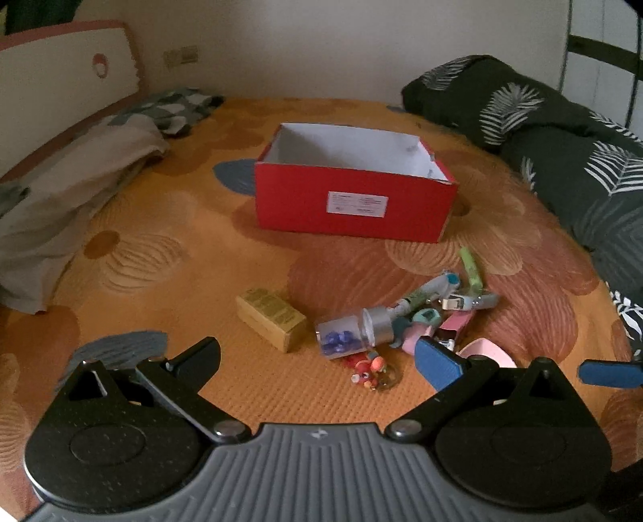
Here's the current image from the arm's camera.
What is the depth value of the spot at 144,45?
95.6 centimeters
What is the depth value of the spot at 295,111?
98.9 centimeters
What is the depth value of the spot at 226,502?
3.8 centimeters
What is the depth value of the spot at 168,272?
36.3 centimeters
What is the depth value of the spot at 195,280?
35.5 centimeters
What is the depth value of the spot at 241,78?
115.1 centimeters
